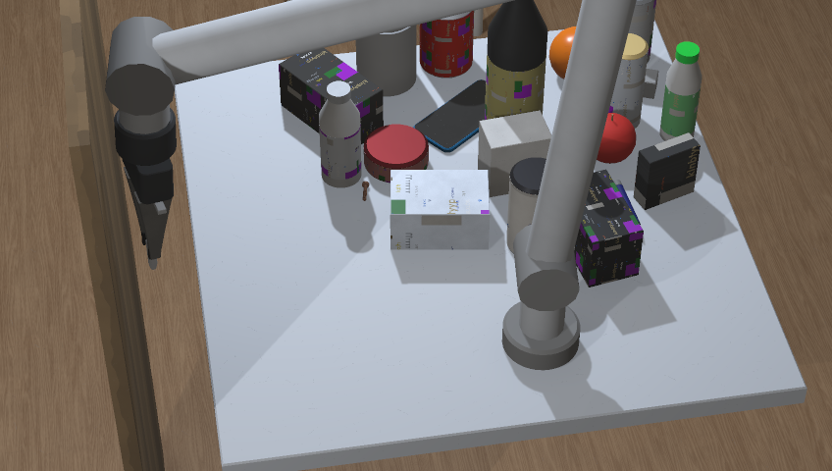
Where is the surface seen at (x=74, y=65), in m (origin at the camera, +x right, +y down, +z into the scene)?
(-0.334, -0.166, 1.869)

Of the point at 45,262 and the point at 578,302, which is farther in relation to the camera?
the point at 45,262

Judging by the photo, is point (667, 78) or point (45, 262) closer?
point (667, 78)

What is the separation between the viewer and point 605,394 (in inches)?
88.35

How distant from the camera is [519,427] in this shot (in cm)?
221.3

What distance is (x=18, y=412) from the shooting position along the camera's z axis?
3.312m

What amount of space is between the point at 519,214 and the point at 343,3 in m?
0.521

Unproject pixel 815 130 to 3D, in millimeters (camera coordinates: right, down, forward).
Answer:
(800, -211, 3832)

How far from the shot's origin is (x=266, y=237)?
2.426 meters

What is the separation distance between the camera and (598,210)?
235.0cm

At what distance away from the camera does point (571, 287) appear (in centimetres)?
217.8

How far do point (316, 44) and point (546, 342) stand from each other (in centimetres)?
52.0

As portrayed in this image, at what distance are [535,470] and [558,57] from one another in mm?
893

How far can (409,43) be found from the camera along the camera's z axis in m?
2.572

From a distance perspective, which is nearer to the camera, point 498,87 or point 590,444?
point 498,87

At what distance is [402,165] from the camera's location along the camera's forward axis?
8.114 ft

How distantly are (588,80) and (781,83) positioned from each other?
2044mm
